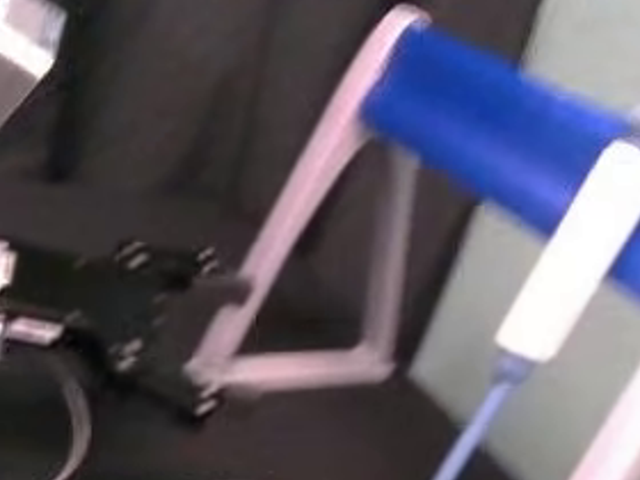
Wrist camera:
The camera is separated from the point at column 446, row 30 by 978 mm.
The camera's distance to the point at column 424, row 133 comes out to 525 mm.
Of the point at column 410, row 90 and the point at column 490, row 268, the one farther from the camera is the point at column 490, row 268.
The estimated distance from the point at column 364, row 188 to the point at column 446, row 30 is 198 mm.
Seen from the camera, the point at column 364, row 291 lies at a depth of 1050 mm.
